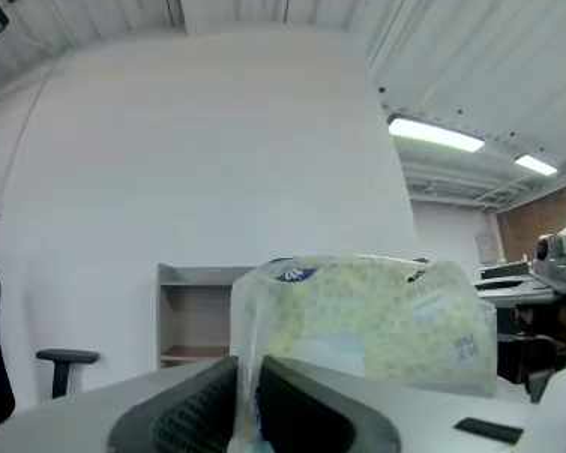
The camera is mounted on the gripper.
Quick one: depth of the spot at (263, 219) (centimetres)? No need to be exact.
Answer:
81
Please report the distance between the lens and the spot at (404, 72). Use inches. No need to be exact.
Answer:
66
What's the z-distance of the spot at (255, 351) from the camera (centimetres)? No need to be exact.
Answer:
9
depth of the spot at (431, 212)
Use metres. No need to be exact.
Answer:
4.11
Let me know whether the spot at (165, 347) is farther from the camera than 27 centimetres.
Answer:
Yes
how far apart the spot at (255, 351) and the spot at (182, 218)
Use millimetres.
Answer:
756
